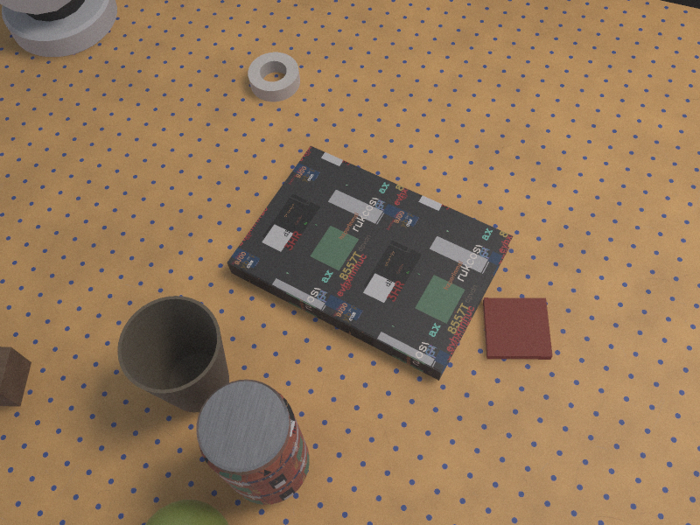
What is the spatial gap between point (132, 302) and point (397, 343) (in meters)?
0.276

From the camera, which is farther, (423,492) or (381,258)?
(381,258)

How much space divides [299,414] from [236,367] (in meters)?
0.078

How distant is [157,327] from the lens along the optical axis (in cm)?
63.3

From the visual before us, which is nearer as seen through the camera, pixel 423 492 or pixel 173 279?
pixel 423 492

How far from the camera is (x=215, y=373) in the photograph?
0.603 meters

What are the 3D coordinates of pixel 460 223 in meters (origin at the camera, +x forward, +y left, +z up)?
(0.723, -0.113, 0.040)

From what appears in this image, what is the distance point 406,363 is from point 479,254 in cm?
13.1

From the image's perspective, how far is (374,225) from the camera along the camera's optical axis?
0.727m

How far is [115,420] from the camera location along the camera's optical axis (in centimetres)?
66.9

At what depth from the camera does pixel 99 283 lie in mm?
737

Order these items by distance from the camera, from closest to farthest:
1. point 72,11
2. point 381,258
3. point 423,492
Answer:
point 423,492 → point 381,258 → point 72,11

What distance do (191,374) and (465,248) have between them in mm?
295

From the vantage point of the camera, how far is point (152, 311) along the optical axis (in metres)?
0.614

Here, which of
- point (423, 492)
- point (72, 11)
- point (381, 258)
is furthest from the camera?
point (72, 11)

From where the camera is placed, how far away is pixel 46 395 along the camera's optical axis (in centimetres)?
68.3

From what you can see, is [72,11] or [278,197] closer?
[278,197]

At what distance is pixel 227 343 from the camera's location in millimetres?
700

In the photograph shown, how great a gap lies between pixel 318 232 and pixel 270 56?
25.3 centimetres

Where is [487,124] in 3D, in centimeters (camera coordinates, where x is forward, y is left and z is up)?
(80.9, -15.7, 15.7)

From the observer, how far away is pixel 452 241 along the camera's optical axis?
71.4cm

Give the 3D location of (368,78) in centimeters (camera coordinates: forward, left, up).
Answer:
(84.8, -2.3, 22.0)

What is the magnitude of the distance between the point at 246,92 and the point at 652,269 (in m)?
0.495
